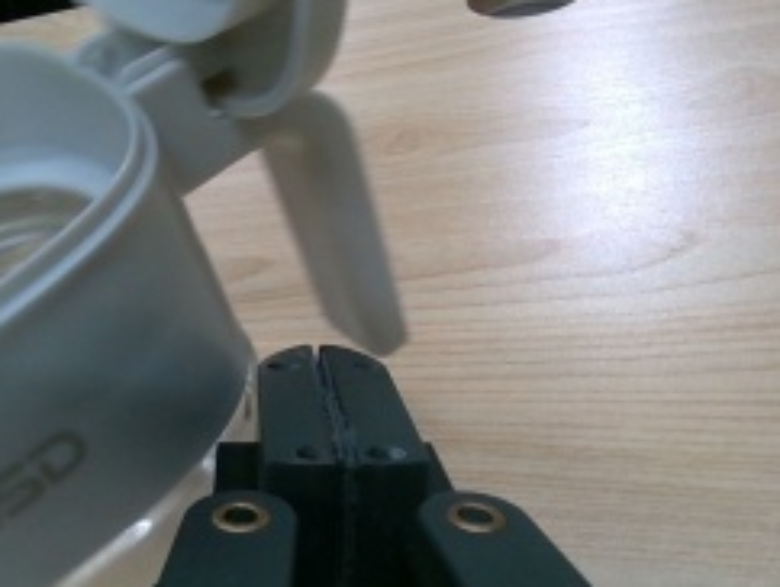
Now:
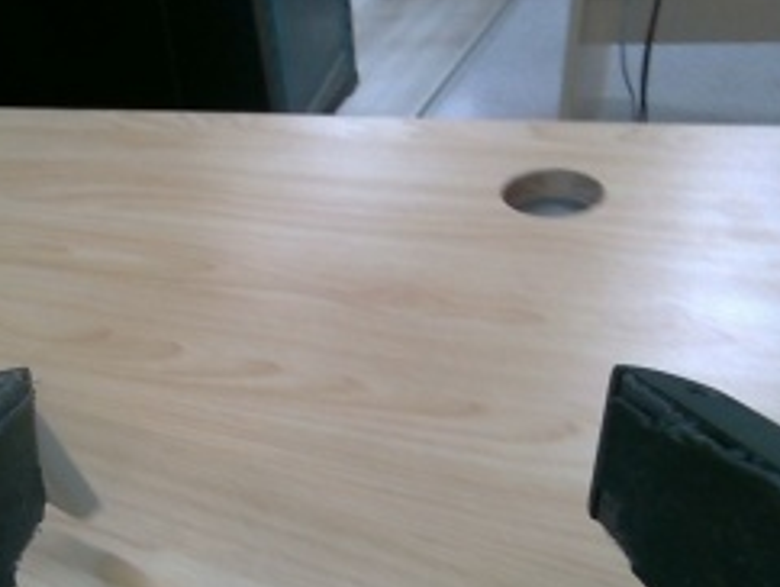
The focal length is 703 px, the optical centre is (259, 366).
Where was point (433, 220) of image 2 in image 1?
[397, 52]
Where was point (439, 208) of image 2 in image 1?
[399, 37]
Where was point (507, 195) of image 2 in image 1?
[475, 4]
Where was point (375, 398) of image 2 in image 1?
[412, 266]
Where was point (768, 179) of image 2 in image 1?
out of view
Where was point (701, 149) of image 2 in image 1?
out of view
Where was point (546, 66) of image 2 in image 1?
out of view
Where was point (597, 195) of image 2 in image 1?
out of view
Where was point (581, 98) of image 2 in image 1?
out of view
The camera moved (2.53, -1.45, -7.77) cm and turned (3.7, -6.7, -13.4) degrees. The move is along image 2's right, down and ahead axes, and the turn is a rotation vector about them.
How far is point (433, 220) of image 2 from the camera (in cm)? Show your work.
Same point in image 1: (397, 52)
Lens distortion: small
Corrected for the turn = (397, 52) rotated by (-3.7, 6.7, 13.4) degrees = (545, 145)
Shift in x = 545 - 433 = 112 px
Pixels from centre = 545 - 259 = 286 px
Depth = (focal length * move right - pixels from centre * move ahead) / shift = (703 * 2.53 - 286 * (-7.77)) / 112 = (1778.59 - (-2222.22)) / 112 = 4000.81 / 112 = 35.7 cm
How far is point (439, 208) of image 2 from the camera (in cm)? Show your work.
Same point in image 1: (399, 37)
Lens distortion: small
Corrected for the turn = (399, 37) rotated by (-3.7, 6.7, 13.4) degrees = (550, 131)
Shift in x = 550 - 439 = 111 px
Pixels from centre = 550 - 259 = 291 px
Depth = (focal length * move right - pixels from centre * move ahead) / shift = (703 * 2.53 - 291 * (-7.77)) / 111 = (1778.59 - (-2261.07)) / 111 = 4039.66 / 111 = 36.4 cm
